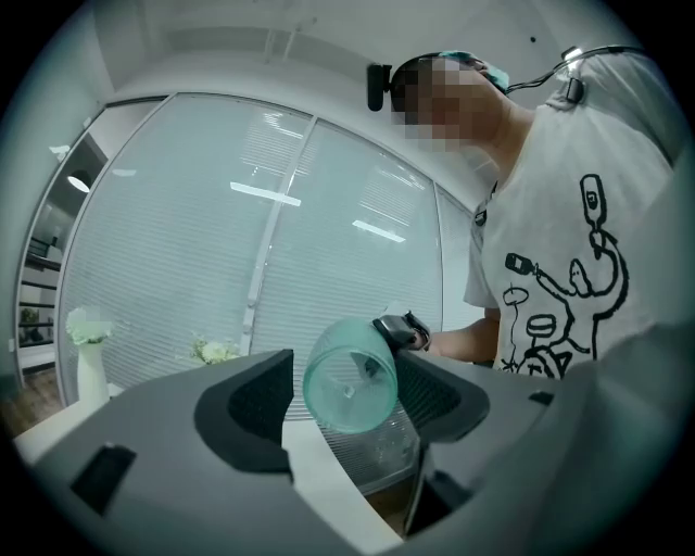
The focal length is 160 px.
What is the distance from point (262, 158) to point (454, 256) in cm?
144.0

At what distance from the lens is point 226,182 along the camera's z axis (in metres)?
0.567

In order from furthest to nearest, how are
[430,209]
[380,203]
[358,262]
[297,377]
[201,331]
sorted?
1. [430,209]
2. [380,203]
3. [358,262]
4. [297,377]
5. [201,331]

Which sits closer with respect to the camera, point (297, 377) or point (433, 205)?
point (297, 377)

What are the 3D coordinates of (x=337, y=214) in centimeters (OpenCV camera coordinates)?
(-5.0, -30.1, 77.8)

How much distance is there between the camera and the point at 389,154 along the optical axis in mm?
1056

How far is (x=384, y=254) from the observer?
863 millimetres

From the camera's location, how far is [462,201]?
1.440m

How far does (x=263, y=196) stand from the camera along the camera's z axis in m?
0.633

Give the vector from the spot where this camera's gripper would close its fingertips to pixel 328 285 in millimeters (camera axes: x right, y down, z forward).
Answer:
(-89, -12, 591)

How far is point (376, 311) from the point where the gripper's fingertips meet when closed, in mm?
697

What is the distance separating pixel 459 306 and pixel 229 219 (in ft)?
4.952

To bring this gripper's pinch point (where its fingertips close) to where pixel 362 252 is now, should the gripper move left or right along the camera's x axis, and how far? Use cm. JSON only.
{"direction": "right", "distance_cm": 6.6}

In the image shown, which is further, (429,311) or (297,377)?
(429,311)

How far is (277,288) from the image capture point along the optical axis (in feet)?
1.996

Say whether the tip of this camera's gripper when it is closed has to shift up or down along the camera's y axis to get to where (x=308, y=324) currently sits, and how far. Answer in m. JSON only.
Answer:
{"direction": "down", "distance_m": 0.144}

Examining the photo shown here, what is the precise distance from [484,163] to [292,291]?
2.989 m

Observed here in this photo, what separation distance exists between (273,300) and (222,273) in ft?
0.723

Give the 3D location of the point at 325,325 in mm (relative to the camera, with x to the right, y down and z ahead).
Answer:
(-92, 208, 664)

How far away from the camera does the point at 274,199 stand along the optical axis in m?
0.652

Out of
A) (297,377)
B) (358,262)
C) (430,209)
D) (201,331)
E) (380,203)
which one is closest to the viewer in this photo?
(201,331)

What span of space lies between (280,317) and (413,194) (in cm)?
115.3

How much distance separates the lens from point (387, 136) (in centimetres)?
110.0

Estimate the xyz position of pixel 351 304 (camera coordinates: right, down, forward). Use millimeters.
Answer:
(18, 132, 731)

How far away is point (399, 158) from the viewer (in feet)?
3.584

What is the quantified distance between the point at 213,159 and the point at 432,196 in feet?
4.896

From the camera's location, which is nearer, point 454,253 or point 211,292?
point 211,292
